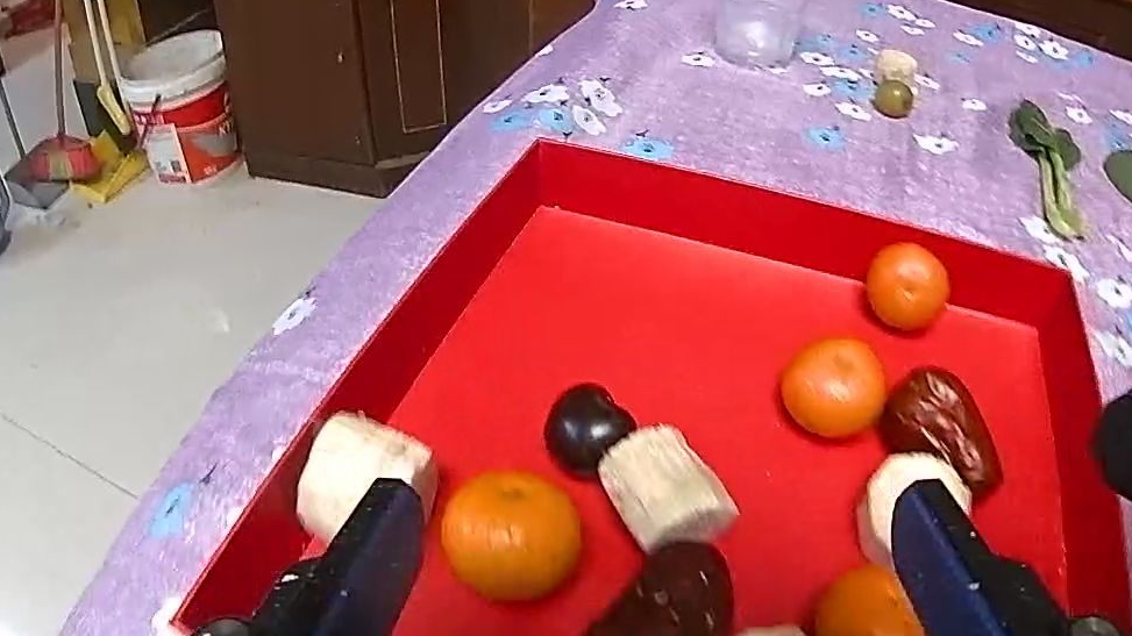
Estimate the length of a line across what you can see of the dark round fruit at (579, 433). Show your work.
Actual size ≈ 2.5 cm
Endpoints: (556, 462), (610, 397)
Apparent size = √((610 − 556)² + (462 − 397)²) = 85 px
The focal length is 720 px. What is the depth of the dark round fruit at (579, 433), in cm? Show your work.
Distance from the camera = focal length × actual size ÷ apparent size = 720 × 2.5 ÷ 85 = 21.2 cm
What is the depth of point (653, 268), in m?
0.287
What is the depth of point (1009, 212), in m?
0.352
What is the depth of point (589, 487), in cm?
20.7
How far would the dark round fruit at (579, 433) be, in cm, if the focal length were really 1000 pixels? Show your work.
Distance from the camera = focal length × actual size ÷ apparent size = 1000 × 2.5 ÷ 85 = 29.4 cm
